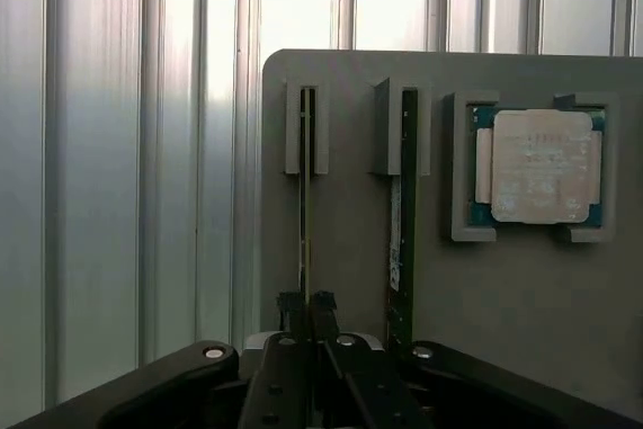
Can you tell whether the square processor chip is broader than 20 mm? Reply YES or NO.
YES
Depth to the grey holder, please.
177 mm from the camera.
